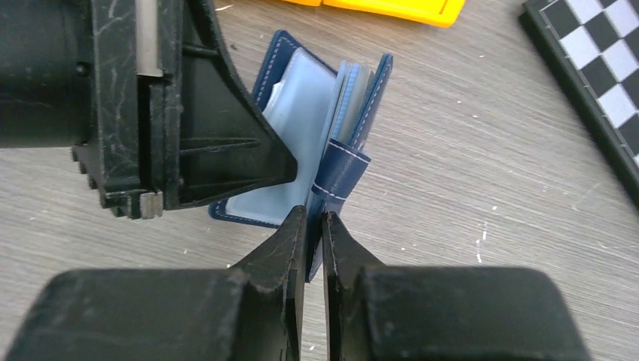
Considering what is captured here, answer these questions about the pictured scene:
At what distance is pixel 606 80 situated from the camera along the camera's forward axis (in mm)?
330

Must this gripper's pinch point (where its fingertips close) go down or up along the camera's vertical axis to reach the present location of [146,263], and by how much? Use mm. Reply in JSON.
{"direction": "down", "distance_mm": 45}

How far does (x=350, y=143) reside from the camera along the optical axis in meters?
0.14

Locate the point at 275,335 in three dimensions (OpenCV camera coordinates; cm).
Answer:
(-0.9, 2.9, 6.1)

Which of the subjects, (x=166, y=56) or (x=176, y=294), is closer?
(x=176, y=294)

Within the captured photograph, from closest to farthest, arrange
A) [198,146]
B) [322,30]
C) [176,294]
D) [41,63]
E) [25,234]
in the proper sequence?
[176,294] < [41,63] < [198,146] < [25,234] < [322,30]

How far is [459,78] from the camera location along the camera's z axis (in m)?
0.32

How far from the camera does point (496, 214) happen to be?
31.2cm

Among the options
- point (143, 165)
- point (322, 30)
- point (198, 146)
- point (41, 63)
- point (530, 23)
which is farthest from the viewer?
point (530, 23)

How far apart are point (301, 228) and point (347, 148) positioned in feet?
0.12

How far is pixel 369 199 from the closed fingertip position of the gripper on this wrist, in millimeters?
144

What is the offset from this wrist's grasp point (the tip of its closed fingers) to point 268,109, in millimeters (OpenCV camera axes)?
(-24, -54, 19)

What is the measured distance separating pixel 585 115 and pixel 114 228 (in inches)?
17.85

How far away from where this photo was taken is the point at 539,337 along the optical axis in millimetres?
30

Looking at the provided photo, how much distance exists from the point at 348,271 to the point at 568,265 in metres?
0.35

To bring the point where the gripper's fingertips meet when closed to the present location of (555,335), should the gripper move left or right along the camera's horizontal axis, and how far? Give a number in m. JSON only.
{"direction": "right", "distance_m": 0.025}

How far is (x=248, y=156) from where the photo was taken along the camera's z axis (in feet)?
0.52

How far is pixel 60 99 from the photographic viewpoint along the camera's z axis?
0.09m

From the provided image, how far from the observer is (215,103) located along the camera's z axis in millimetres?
138

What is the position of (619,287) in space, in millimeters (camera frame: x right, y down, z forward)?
(309, 110, 334)

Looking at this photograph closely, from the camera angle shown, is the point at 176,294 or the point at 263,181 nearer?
the point at 176,294

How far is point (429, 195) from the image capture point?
0.30 metres

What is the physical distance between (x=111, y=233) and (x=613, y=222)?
0.47 metres

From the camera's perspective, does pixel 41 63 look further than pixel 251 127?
No

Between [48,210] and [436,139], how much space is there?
320 mm

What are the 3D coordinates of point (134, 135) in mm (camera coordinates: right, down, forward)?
(-58, -14, 100)

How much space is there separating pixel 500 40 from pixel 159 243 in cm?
37.4
